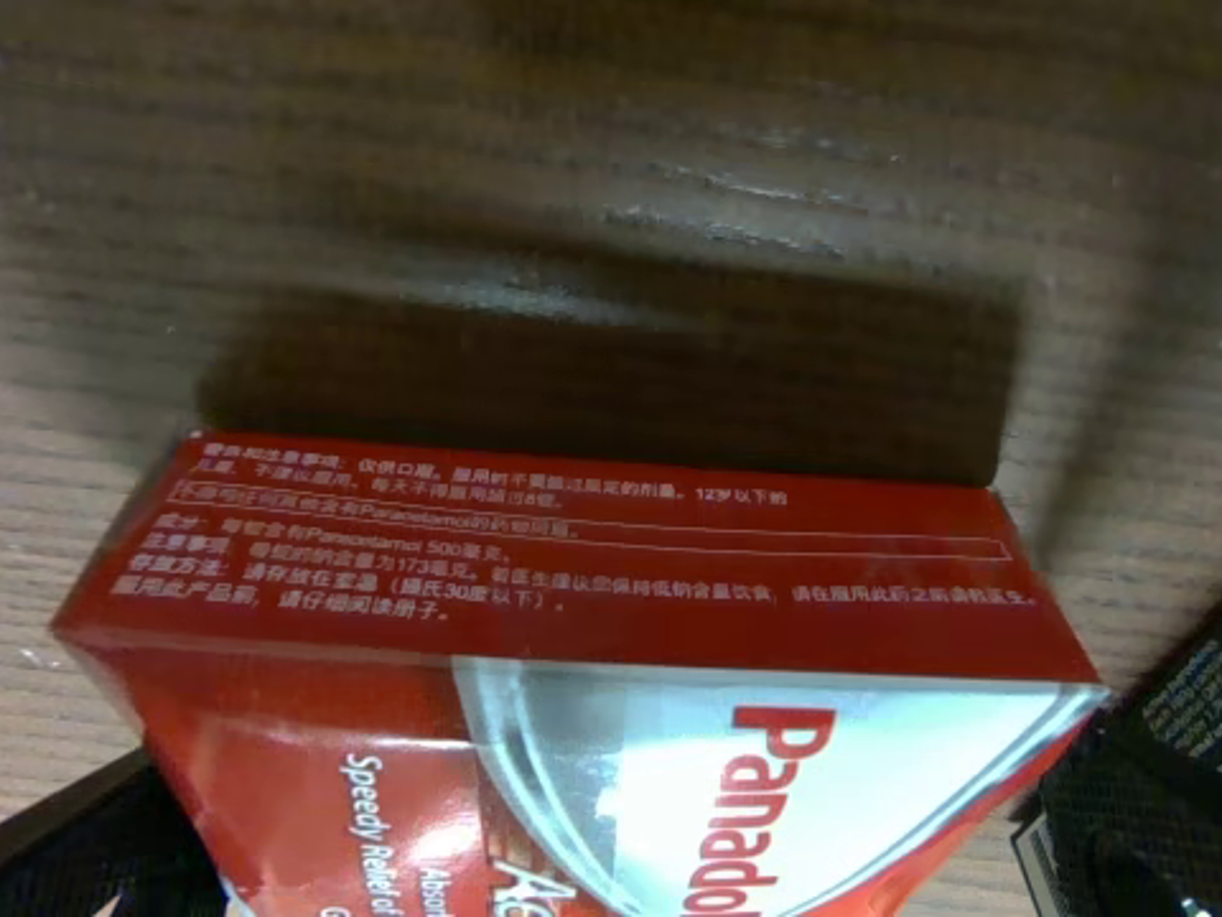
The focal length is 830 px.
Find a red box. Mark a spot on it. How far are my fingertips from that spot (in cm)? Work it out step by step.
Where the fingertips would meet: at (622, 752), depth ~ 9.5 cm
Red box: at (525, 686), depth ~ 6.4 cm
Ahead = object depth - fingertip depth = 6.4 - 9.5 = -3.1 cm
Right of the fingertips ~ -0.7 cm
Down from the fingertips ~ -1.6 cm
Total distance = sqrt(ahead**2 + right**2 + down**2) = sqrt((-3.1)**2 + (-0.7)**2 + (-1.6)**2) = 3.6 cm
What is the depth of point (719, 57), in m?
0.064
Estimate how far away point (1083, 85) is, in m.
0.065
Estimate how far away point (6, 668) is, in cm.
11.5
